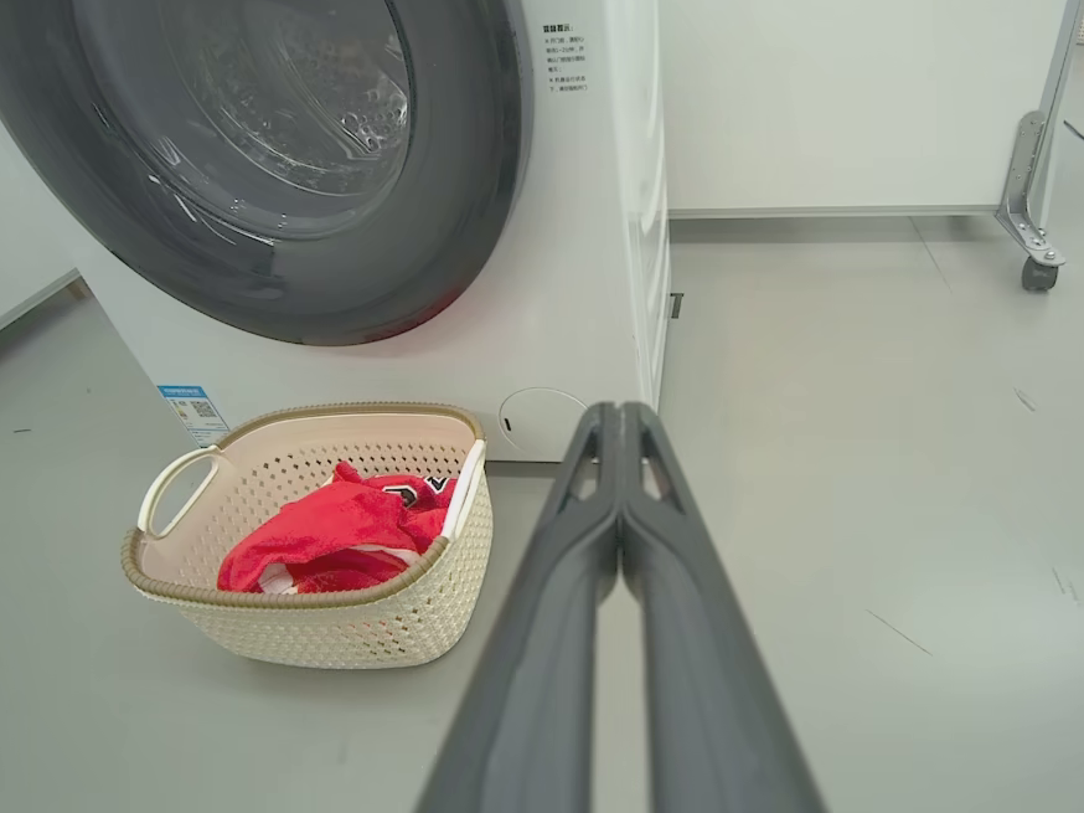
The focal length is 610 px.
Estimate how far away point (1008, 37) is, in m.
0.86
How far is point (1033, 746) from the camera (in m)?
0.44
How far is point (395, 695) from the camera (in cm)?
51.7
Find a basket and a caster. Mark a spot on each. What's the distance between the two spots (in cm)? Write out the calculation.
Basket: pixel (388, 624), depth ≈ 46.5 cm
Caster: pixel (1038, 274), depth ≈ 91.6 cm
Difference in the image plane ≈ 89.6 cm
Depth difference = 91.6 - 46.5 = 45.1 cm
Total distance = √(difference in the image plane² + depth difference²) = √(89.6² + 45.1²) = 100.3 cm
